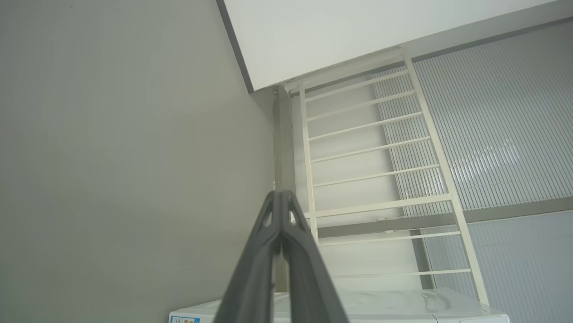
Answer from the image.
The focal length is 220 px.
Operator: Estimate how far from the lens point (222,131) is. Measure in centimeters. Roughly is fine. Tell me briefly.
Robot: The estimated depth of point (222,131) from the camera is 100 centimeters.
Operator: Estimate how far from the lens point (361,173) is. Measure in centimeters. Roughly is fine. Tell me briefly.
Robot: The estimated depth of point (361,173) from the camera is 121 centimeters.
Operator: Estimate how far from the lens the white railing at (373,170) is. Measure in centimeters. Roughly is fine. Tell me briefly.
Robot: The estimated depth of the white railing at (373,170) from the camera is 120 centimeters.
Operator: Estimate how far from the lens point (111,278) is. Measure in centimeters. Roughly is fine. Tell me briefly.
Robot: The estimated depth of point (111,278) from the camera is 49 centimeters.
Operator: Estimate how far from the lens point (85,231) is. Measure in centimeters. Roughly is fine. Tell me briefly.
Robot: The estimated depth of point (85,231) from the camera is 46 centimeters.
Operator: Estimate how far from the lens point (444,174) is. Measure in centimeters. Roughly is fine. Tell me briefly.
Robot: The estimated depth of point (444,174) from the camera is 101 centimeters.
